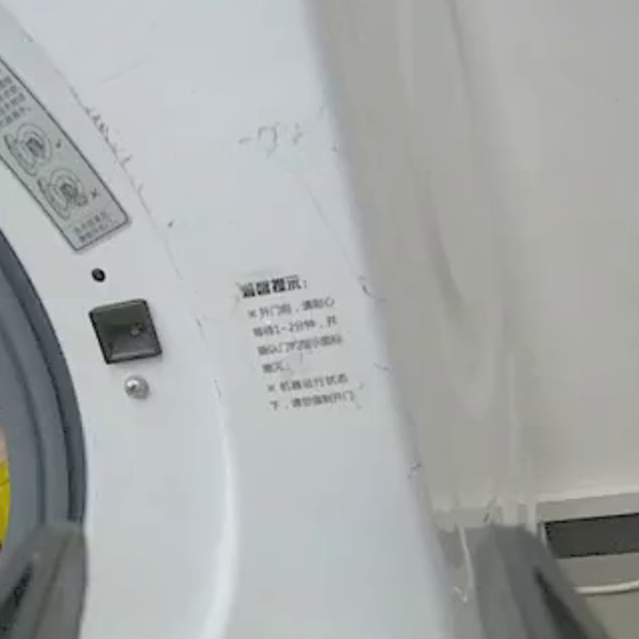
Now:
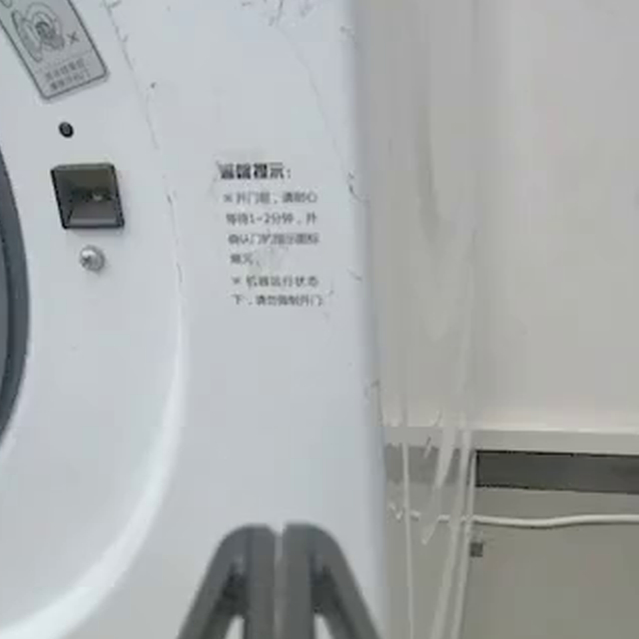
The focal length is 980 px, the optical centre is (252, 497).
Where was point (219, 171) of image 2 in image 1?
[241, 291]
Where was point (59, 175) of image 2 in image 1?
[96, 316]
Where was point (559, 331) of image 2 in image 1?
[608, 394]
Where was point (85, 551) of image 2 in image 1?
out of view
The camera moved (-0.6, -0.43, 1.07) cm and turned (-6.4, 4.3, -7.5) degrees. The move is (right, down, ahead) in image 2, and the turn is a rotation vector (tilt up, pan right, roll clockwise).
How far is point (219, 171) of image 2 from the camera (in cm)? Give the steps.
Match in image 1: (241, 291)
Lens distortion: small
Without the rotation = (241, 291) rotated by (6.4, -4.3, 7.5) degrees = (201, 168)
Disparity in x = 201 − 219 = -18 px
Pixels from centre = 201 − 252 = -51 px
Depth = (focal length × move right − pixels from centre × move ahead) / disparity = (980 × (-0.6) − (-51) × 1.07) / (-18) = (-588 − (-54.57)) / (-18) = -533.43 / (-18) = 29.6 cm
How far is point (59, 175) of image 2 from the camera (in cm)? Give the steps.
Match in image 1: (96, 316)
Lens distortion: small
Without the rotation = (96, 316) rotated by (6.4, -4.3, 7.5) degrees = (48, 172)
Disparity in x = 48 − 59 = -11 px
Pixels from centre = 48 − 252 = -204 px
Depth = (focal length × move right − pixels from centre × move ahead) / disparity = (980 × (-0.6) − (-204) × 1.07) / (-11) = (-588 − (-218.28)) / (-11) = -369.72 / (-11) = 33.6 cm
